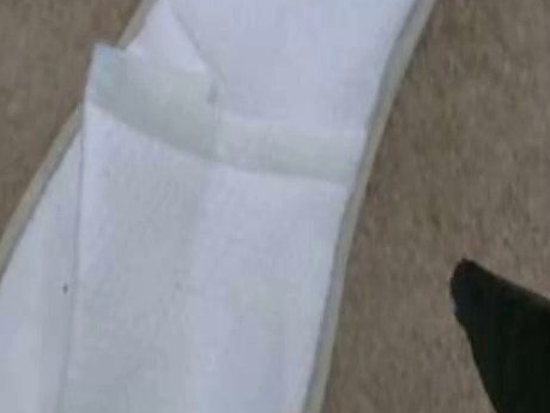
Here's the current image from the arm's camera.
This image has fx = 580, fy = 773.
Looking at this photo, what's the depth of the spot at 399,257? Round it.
22 cm.

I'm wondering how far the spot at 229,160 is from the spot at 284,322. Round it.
4 cm.

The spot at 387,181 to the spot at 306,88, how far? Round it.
4 cm.

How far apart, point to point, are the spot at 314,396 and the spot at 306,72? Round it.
8 cm.

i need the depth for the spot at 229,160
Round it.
19 cm.

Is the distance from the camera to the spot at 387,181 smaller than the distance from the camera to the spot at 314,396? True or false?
False.

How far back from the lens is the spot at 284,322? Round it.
19 cm.

